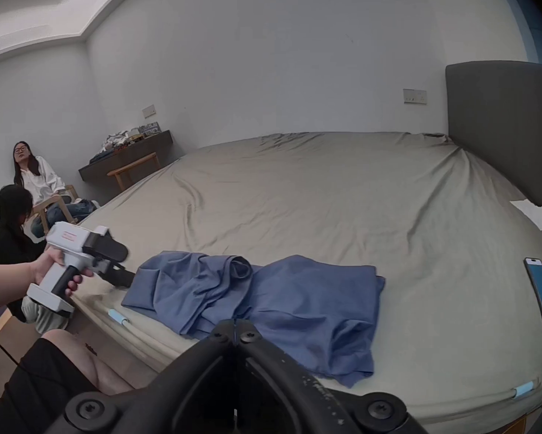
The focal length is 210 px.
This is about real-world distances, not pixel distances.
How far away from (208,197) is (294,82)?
1.09 m

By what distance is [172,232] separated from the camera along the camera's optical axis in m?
0.53

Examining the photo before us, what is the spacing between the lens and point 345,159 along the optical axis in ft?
2.71

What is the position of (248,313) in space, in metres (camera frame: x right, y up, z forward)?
(-0.028, -0.128, 0.258)

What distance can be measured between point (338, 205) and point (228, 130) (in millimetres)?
1347

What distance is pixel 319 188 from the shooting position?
0.62 meters

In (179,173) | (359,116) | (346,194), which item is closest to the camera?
(346,194)

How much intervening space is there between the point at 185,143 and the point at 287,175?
1408mm

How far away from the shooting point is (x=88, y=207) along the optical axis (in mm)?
1231

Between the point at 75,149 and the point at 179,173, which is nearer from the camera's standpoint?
the point at 179,173

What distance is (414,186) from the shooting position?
21.53 inches

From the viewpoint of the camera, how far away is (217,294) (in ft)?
0.89

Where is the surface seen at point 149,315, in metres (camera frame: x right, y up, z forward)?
(-0.204, -0.170, 0.289)

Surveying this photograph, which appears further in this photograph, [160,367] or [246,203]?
[246,203]

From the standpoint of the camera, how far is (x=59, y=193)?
3.628 ft

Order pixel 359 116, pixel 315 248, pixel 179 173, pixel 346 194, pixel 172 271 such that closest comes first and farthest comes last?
1. pixel 172 271
2. pixel 315 248
3. pixel 346 194
4. pixel 179 173
5. pixel 359 116

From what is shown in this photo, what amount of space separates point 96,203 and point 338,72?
2106mm

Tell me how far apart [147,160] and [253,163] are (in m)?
0.98

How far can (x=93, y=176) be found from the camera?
4.892 feet

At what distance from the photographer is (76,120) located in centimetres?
143.7

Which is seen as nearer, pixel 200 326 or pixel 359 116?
pixel 200 326

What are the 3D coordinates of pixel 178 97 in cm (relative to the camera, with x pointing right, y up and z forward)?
(-75.2, 105.2, 150.2)

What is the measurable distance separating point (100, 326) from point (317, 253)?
0.52 meters
